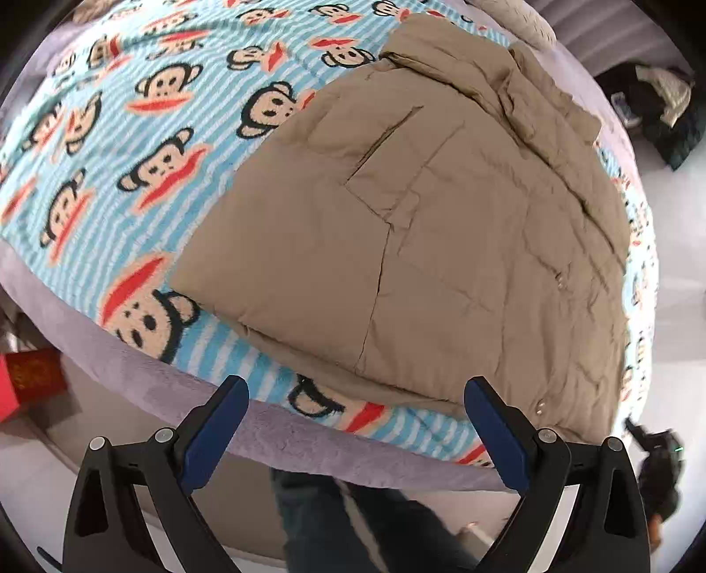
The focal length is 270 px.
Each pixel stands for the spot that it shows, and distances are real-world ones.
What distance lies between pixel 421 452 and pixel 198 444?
0.523ft

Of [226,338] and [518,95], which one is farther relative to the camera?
[518,95]

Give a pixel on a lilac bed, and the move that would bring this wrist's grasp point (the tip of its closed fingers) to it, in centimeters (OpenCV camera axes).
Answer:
(308, 445), offset (-3.3, 6.6, 3.9)

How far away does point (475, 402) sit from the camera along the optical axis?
0.093 metres

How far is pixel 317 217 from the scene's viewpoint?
0.498 ft

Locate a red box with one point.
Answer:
(26, 375)

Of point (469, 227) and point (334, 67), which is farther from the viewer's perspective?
point (334, 67)

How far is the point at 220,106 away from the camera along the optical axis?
0.570 ft

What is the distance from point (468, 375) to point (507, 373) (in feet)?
0.126

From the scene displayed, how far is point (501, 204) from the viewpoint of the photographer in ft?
0.643

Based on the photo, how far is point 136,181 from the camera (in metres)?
0.146

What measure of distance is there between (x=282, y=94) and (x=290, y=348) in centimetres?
22.5

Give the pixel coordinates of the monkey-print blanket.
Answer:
[132, 146]

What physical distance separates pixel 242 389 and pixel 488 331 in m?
0.157

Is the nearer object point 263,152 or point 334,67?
point 263,152

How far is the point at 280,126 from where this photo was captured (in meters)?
0.162

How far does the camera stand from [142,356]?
0.456 ft

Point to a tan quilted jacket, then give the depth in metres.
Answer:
(441, 229), 0.178 metres

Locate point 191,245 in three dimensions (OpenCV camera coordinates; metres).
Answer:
(-0.091, -0.031, 0.129)

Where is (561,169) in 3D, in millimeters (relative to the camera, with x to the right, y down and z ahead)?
(273, -176, 255)

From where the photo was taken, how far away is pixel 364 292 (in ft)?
0.497
